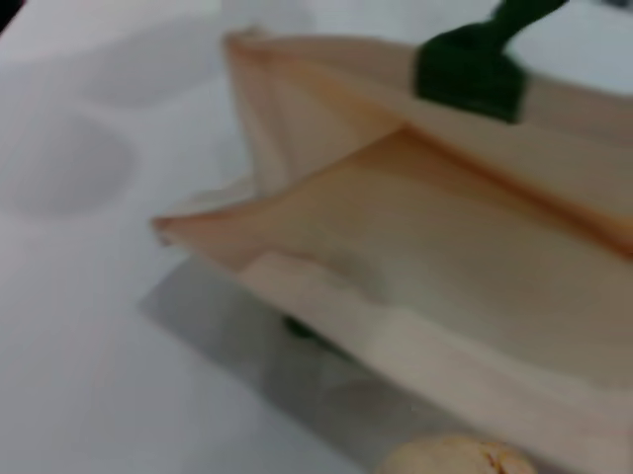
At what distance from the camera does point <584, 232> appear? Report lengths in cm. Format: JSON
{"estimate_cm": 34.0}
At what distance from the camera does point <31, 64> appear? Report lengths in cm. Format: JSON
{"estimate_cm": 36.5}
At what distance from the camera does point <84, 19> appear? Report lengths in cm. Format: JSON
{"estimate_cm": 38.4}
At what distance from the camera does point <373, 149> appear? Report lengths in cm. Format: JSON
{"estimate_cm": 35.4}
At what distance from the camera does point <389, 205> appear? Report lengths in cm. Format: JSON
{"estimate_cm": 33.1}
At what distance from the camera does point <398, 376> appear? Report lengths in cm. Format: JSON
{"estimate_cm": 25.3}
